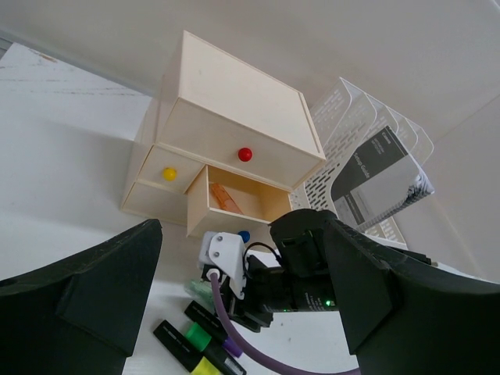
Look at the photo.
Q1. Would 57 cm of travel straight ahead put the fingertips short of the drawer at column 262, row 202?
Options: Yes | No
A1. No

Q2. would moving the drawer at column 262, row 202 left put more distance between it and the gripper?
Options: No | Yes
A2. No

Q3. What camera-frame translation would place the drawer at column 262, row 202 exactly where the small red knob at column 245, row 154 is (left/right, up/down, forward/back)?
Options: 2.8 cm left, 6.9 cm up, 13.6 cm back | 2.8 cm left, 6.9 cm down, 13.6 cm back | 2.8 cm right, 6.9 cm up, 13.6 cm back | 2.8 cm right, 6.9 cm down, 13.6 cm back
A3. 2.8 cm left, 6.9 cm up, 13.6 cm back

